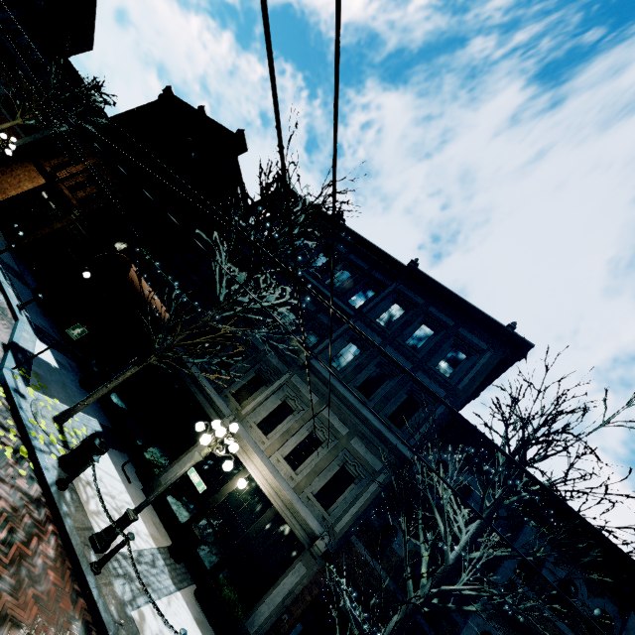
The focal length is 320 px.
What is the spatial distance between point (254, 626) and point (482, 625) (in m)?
6.44

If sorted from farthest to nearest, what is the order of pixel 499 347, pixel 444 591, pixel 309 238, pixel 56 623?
pixel 309 238
pixel 499 347
pixel 444 591
pixel 56 623

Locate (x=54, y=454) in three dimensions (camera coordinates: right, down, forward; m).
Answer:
(-6.36, 3.32, 7.66)

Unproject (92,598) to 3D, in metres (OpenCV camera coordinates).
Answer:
(-4.09, 5.13, 5.79)

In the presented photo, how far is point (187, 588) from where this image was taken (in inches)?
348

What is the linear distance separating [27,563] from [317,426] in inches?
319

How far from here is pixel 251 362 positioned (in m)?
13.5

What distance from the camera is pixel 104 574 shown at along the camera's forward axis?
6.43m

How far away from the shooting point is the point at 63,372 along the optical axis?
39.0 ft

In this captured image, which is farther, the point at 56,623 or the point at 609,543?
the point at 56,623

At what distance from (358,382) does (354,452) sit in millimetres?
2705

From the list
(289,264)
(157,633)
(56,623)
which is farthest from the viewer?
(289,264)

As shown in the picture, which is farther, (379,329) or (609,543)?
(379,329)

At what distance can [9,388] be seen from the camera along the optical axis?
806 cm

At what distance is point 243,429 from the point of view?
11602 millimetres

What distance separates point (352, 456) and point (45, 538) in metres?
8.35

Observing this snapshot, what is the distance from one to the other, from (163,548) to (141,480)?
8.72 ft

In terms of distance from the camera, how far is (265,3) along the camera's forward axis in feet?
4.39

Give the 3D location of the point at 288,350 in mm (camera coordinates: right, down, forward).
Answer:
(-1283, 1457, 13922)

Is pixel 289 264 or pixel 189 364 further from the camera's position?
pixel 289 264

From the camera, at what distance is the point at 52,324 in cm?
1457

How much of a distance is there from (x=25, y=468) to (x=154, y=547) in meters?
4.16

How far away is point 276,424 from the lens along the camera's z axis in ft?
39.3
